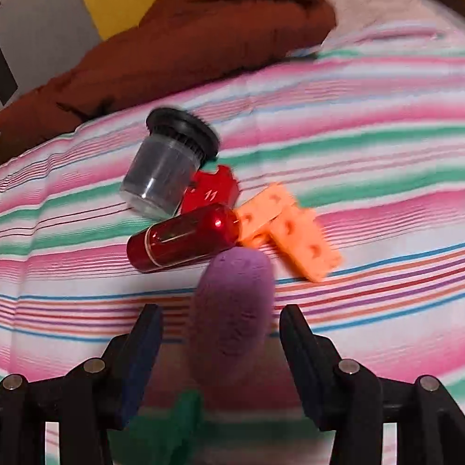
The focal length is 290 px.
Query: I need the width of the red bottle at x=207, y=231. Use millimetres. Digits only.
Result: 25
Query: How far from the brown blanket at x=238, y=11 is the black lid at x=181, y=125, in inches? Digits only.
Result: 6.7
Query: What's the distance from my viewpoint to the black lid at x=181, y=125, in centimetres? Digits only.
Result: 17.4
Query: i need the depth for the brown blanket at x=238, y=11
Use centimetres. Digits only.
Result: 22.8
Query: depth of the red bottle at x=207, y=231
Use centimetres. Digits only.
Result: 14.3
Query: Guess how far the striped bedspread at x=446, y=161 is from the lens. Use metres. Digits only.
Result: 0.156
